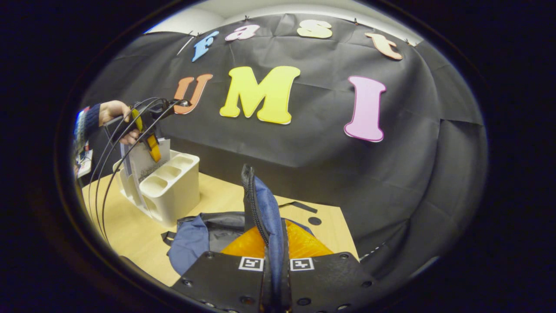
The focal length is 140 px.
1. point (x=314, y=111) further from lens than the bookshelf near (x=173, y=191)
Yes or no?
yes
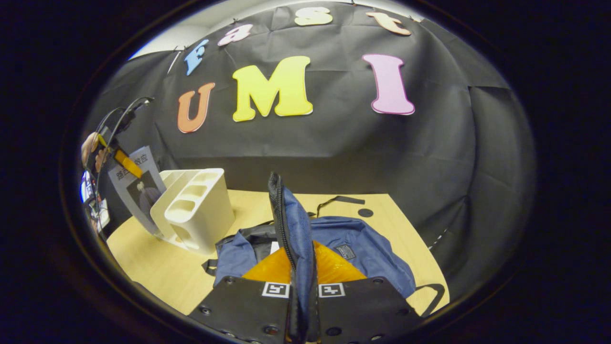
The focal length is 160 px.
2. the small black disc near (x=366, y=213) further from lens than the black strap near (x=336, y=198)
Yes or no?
no
